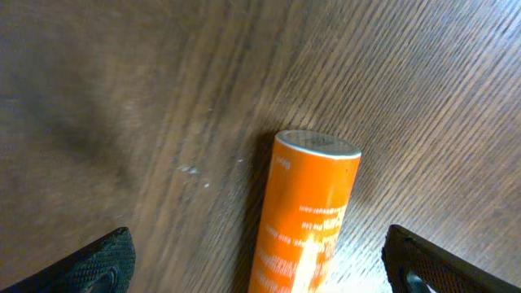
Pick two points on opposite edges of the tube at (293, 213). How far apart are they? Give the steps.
Actual size ~ 2.6 cm
Edges: (262, 208), (342, 222)
Apparent size = sqrt((342 - 262)**2 + (222 - 208)**2) = 81 px
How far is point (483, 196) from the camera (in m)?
0.103
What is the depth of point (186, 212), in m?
0.113
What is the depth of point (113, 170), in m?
0.108
